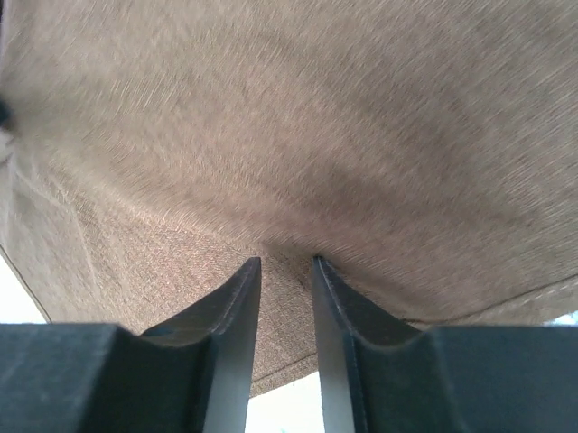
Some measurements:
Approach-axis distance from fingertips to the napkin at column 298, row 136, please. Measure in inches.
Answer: About 1.4 inches
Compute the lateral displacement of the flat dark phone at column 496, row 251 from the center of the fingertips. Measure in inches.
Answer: No flat dark phone in view
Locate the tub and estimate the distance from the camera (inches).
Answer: No tub in view
